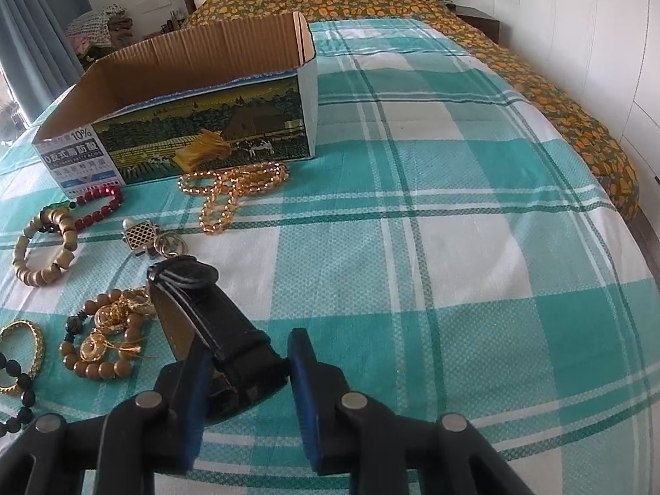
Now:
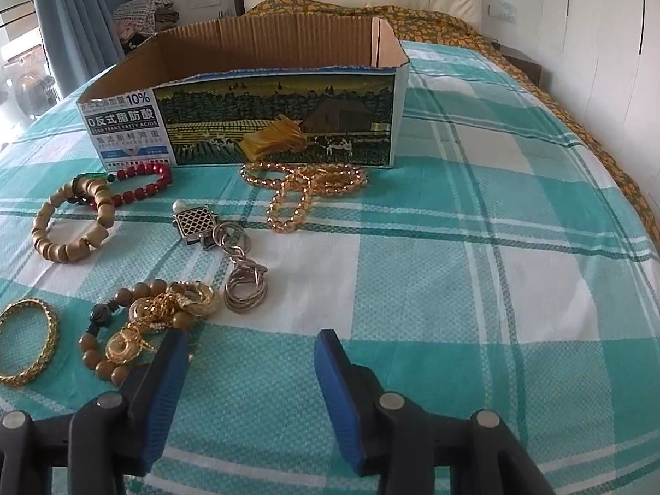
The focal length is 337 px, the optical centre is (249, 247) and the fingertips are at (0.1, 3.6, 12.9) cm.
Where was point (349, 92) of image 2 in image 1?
[257, 99]
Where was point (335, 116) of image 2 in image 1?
[250, 122]
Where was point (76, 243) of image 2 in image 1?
[49, 268]
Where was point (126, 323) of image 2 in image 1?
[93, 329]
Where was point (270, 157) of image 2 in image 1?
[202, 166]
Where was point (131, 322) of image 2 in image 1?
[97, 327]
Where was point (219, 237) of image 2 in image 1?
[159, 247]
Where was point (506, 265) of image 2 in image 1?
[424, 235]
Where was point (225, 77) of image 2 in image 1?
[147, 105]
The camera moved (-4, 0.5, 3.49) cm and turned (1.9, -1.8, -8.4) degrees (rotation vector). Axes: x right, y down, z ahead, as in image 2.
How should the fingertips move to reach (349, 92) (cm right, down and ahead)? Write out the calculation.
In image 1: (257, 99)
Lens distortion: too large to triangulate
Depth ≈ 21.3 cm
Right of the camera ≈ 7.1 cm
Down from the camera ≈ -11.0 cm
Offset = (right, down, depth) − fingertips = (7.1, -11.0, 21.3) − (0.1, 3.6, 12.9) = (7.0, -14.6, 8.4) cm
Between the fingers? no
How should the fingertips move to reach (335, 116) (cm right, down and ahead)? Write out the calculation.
In image 1: (250, 122)
Lens distortion: too large to triangulate
Depth ≈ 23.0 cm
Right of the camera ≈ 6.4 cm
Down from the camera ≈ -9.7 cm
Offset = (right, down, depth) − fingertips = (6.4, -9.7, 23.0) − (0.1, 3.6, 12.9) = (6.3, -13.3, 10.1) cm
Between the fingers? no
